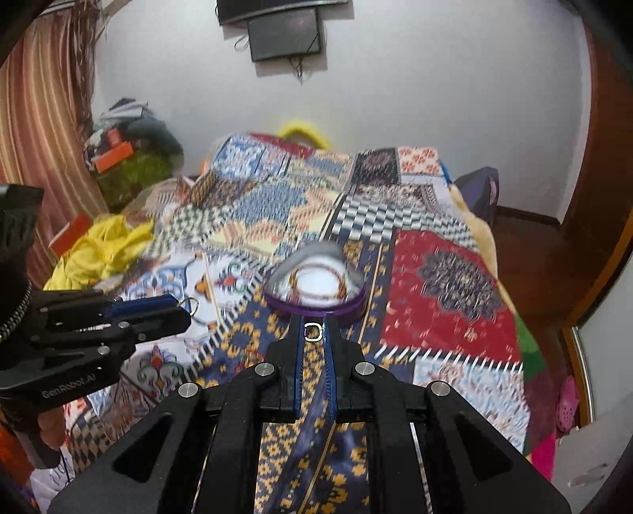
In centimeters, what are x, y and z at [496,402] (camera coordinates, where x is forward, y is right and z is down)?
(13.3, 15.8, 11.8)

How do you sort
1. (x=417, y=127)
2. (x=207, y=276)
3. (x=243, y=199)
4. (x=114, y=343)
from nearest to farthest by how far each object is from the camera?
1. (x=114, y=343)
2. (x=207, y=276)
3. (x=243, y=199)
4. (x=417, y=127)

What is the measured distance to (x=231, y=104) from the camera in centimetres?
125.8

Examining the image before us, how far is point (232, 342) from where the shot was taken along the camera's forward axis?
23.0 centimetres

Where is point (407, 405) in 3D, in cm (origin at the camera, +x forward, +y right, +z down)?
(6.4, 3.2, 4.6)

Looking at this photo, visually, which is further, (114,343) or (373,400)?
(114,343)

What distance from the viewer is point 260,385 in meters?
0.071

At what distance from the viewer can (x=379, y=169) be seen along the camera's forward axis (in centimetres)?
65.6

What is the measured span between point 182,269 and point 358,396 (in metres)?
0.291

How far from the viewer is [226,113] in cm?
130.3

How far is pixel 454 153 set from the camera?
3.899 ft

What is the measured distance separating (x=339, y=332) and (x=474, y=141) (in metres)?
1.599

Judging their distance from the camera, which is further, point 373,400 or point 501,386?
point 501,386

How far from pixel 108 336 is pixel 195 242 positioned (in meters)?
0.266

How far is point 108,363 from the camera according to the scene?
0.264 feet

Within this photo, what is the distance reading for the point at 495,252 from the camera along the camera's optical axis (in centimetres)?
40.3

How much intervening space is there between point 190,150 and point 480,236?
1811 millimetres

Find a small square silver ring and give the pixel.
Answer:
(312,331)
